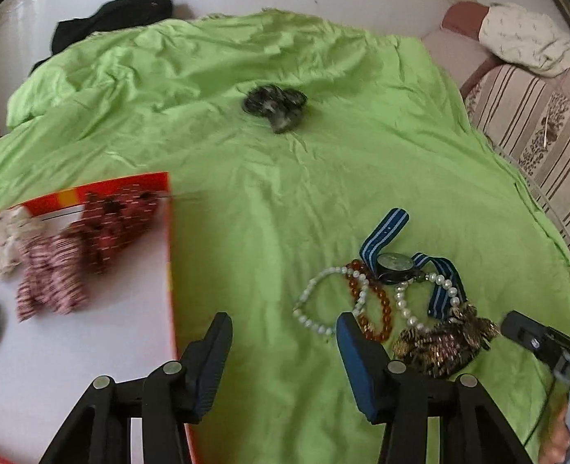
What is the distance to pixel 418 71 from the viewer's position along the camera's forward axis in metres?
0.415

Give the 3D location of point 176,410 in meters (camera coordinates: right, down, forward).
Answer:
(-0.035, 0.056, 0.061)

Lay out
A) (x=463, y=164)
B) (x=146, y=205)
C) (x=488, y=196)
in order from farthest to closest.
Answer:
(x=463, y=164) > (x=488, y=196) > (x=146, y=205)

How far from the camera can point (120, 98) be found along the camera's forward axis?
0.345 m

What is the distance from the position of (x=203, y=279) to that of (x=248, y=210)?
3.24 inches

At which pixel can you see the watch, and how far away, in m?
[394, 266], 0.208 m

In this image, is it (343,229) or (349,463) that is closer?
(349,463)

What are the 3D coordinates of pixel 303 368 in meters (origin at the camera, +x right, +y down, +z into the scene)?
(0.012, 0.090, 0.150)

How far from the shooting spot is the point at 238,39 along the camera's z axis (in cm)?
36.0

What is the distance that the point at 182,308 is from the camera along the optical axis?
0.553 feet

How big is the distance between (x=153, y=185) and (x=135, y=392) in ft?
0.692

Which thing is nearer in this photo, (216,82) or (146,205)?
(146,205)

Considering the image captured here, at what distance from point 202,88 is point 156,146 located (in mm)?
173

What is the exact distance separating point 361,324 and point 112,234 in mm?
207

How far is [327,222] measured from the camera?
242mm

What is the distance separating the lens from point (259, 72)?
1.290 feet

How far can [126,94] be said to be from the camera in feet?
1.141

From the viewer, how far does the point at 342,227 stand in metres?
0.243

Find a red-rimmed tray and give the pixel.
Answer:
(69, 373)
